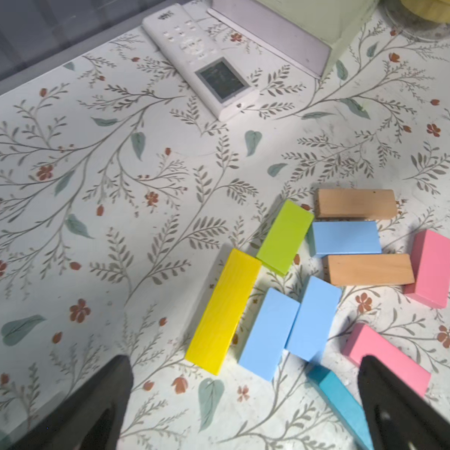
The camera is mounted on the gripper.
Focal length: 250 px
Query: If the image is cropped to the columns between its right edge and the plain tan block at (347, 269)'s center, is the light blue block at (260, 358)'s center inside the crop?
Result: no
Query: In a left-right mirrored copy of the photo, which side of the plain tan block at (347, 269) is the yellow block at (207, 347) on, left or right?
Result: right
Query: Using screen coordinates where y increases downward, is the dy needed to move a cursor from the plain tan block at (347, 269) to the light blue block at (260, 358) positive or negative?
Result: positive
